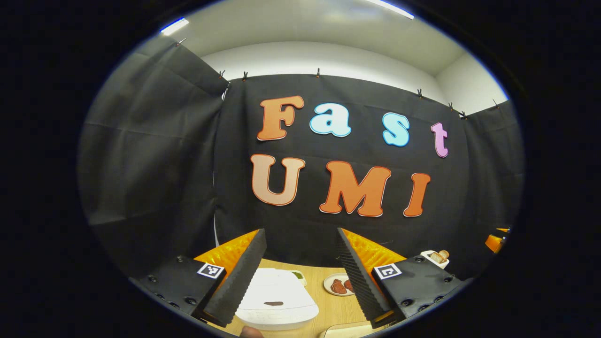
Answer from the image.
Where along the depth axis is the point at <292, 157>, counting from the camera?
70.6 cm.

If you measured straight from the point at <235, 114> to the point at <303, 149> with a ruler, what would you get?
49.3 cm.

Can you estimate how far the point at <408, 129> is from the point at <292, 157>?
63.6 cm.

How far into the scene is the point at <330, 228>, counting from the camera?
65.6 cm.

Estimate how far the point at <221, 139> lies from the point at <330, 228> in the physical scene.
81.6 cm.

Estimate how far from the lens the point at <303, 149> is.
69.9 cm.

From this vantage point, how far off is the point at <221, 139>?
78.9 cm.

